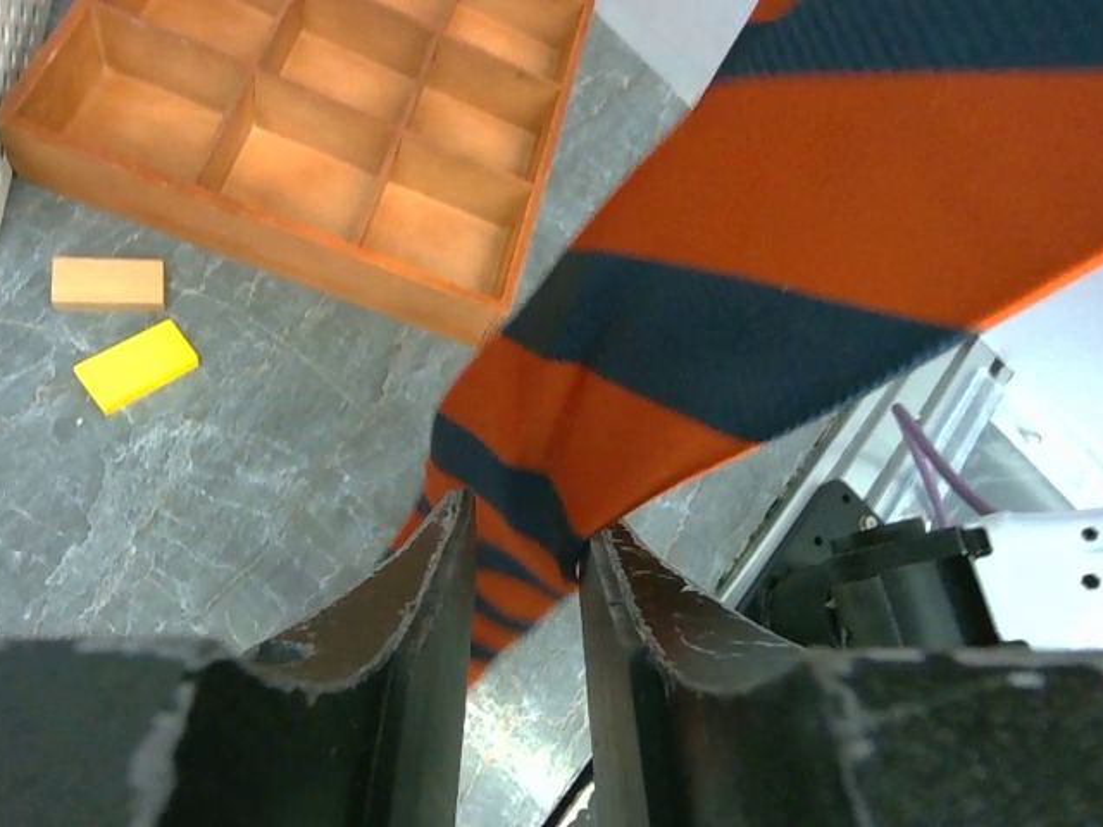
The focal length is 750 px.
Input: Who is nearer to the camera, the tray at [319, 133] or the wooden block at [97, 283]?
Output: the wooden block
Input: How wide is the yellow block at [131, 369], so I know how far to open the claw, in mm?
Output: 28 mm
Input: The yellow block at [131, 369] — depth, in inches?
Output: 14.2 in
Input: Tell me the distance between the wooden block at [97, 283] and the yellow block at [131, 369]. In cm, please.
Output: 4.9 cm
